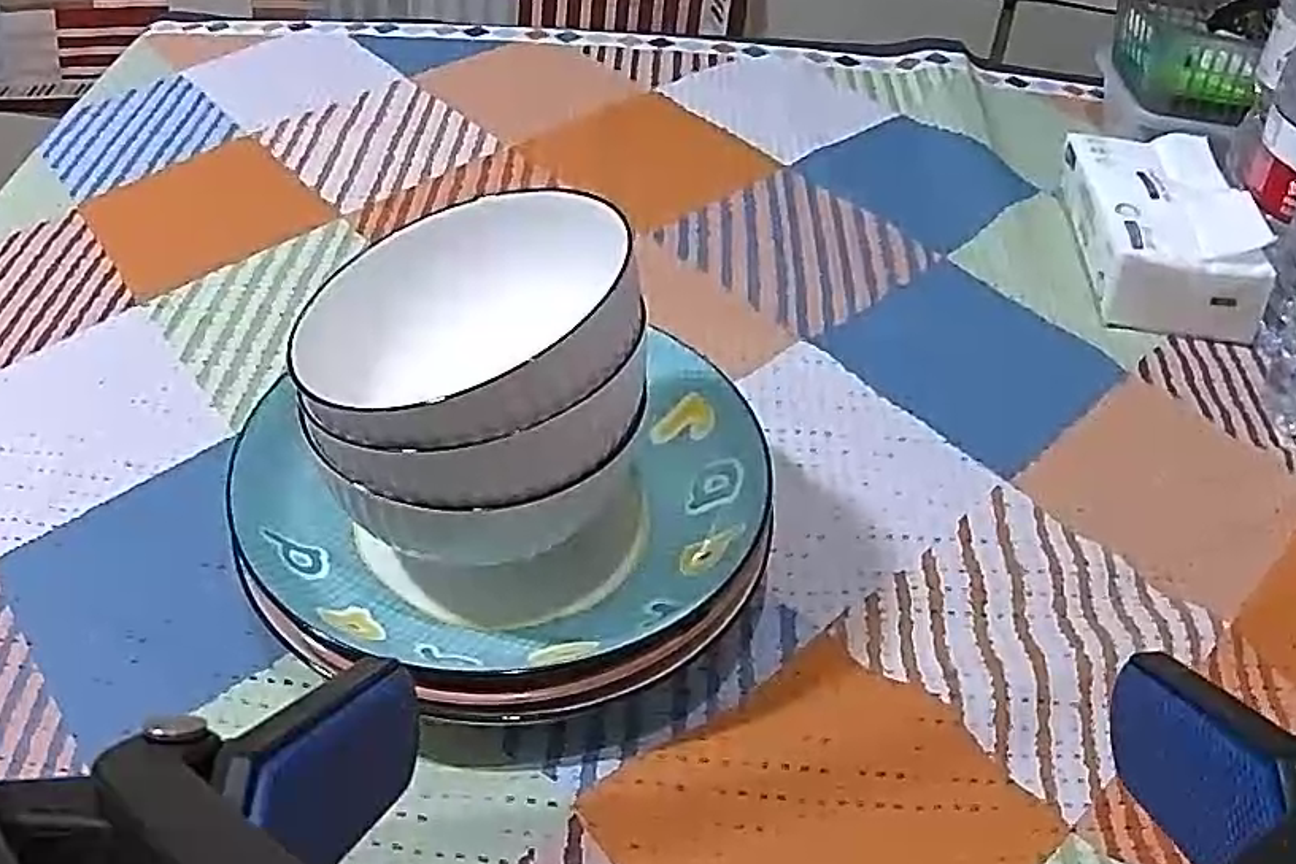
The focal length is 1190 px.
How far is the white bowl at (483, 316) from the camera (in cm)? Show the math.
Actual span: about 11.4 cm
Edge pixels: (296, 381), (636, 268)
Apparent span = sqrt((636 - 296)^2 + (381 - 268)^2) = 358 px
Depth = focal length * actual span / apparent span = 1190 * 11.4 / 358 = 37.9 cm
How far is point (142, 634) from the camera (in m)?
0.396
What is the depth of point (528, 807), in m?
0.366
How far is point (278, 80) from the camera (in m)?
0.741
